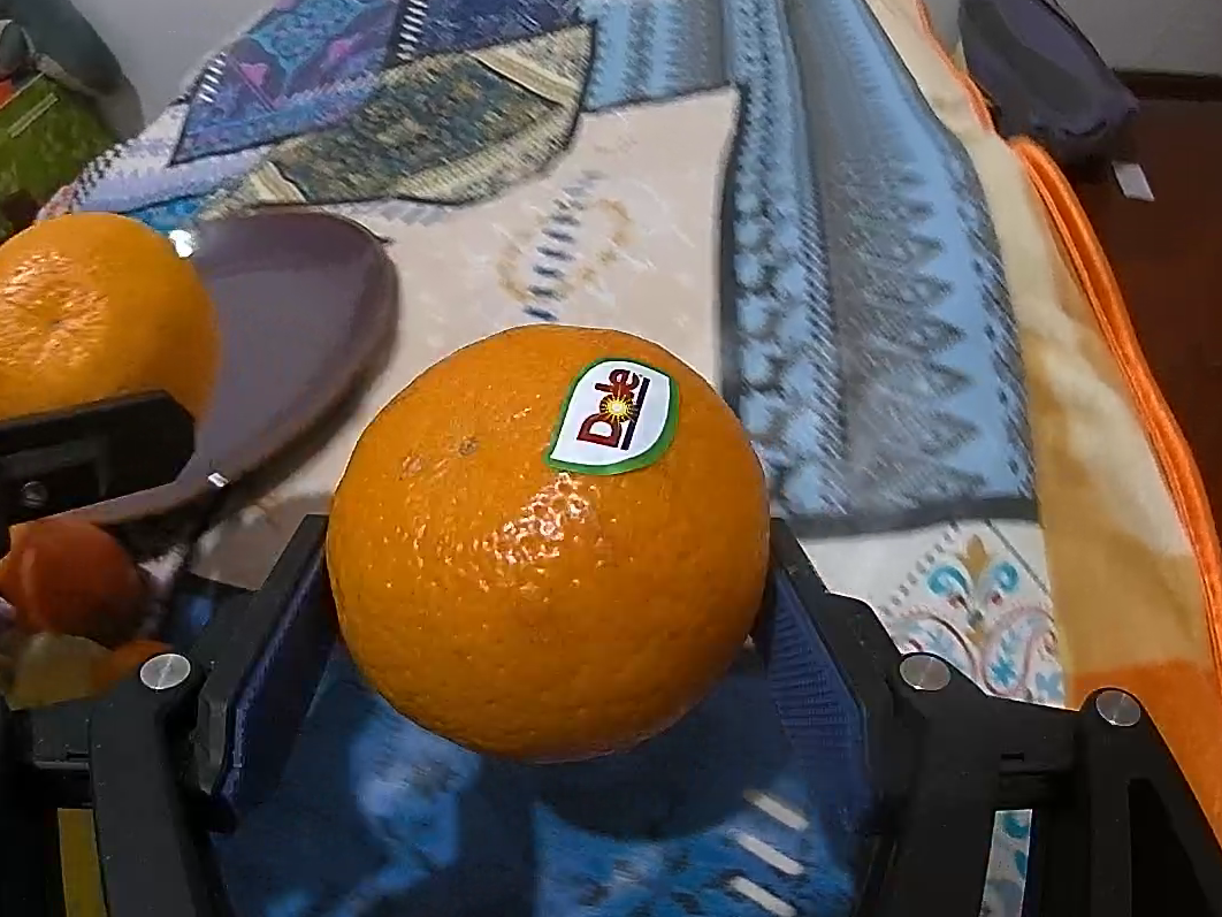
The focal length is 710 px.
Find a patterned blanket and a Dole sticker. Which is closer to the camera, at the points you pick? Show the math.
Patterned blanket: pixel (848, 237), depth ≈ 19.7 cm
Dole sticker: pixel (613, 419), depth ≈ 9.2 cm
Depths: 9.2 < 19.7
Closer to the camera: Dole sticker
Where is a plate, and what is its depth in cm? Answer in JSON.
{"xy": [300, 330], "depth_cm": 28.2}
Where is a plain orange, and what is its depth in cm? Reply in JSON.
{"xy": [85, 318], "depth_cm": 12.0}
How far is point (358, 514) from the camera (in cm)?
9.4
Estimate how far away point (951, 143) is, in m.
0.202
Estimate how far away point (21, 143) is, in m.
1.237
